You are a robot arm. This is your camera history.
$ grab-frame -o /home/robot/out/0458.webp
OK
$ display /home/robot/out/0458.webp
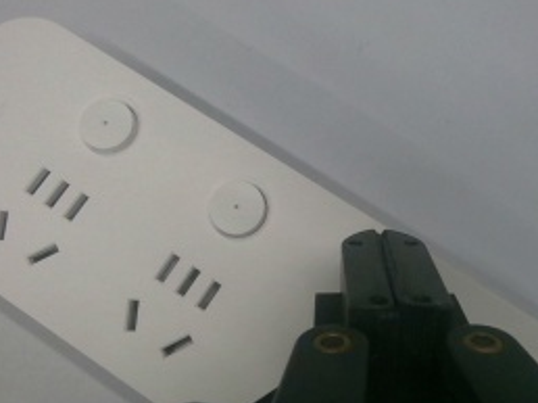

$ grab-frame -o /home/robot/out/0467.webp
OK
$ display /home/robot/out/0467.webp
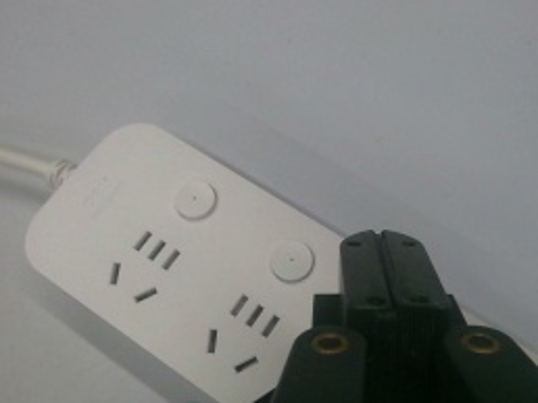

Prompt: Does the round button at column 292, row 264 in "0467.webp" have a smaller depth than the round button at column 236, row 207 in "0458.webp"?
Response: No

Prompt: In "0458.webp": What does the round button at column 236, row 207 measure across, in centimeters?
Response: 1.5 cm

